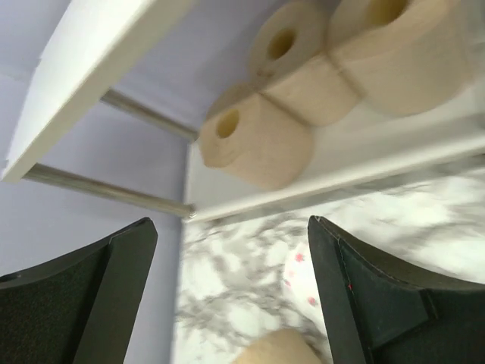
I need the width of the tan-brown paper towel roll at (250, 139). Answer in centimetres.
9.6
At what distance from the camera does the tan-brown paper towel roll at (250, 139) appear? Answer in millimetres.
338
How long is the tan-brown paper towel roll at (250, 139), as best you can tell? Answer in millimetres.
147
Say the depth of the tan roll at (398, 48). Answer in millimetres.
233
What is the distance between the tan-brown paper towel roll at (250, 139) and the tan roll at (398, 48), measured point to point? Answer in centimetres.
16.6
